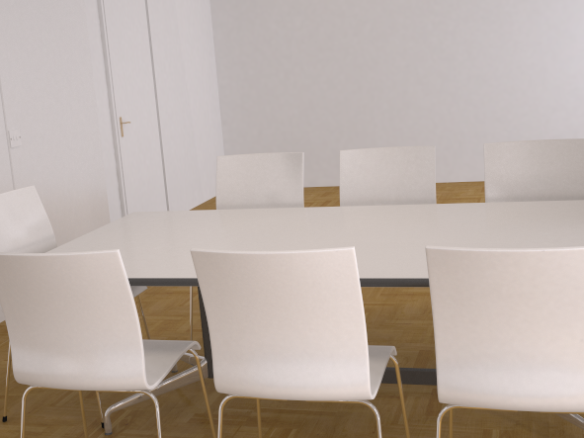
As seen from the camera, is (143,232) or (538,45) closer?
(143,232)

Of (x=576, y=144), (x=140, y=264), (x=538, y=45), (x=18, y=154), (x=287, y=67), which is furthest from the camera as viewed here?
(x=287, y=67)

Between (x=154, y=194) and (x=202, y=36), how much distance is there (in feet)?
6.67

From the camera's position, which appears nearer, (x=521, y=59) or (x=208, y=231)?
(x=208, y=231)

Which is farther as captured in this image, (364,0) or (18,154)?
(364,0)

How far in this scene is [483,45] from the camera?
8322 millimetres

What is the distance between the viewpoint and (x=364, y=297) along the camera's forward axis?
5.10 metres

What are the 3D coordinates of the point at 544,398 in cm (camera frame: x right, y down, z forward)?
(66, 47, 234)

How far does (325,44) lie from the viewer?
8728 mm

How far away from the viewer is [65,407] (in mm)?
3809

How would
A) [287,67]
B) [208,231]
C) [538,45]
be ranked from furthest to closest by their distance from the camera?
[287,67] → [538,45] → [208,231]

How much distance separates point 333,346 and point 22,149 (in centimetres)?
350

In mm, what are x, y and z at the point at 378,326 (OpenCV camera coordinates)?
(447, 555, 4562)

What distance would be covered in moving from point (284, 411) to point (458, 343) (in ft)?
4.53

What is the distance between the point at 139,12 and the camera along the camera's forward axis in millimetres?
7330

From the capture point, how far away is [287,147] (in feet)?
29.7

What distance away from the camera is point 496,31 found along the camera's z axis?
8.26m

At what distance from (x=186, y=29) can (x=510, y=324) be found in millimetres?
6579

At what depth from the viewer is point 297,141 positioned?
9.02 metres

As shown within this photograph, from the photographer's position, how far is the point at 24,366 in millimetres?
2799

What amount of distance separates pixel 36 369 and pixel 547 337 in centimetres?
156

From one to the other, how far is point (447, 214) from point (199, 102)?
531 centimetres

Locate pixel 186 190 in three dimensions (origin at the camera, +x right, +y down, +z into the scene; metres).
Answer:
(-1.00, -0.27, 8.27)
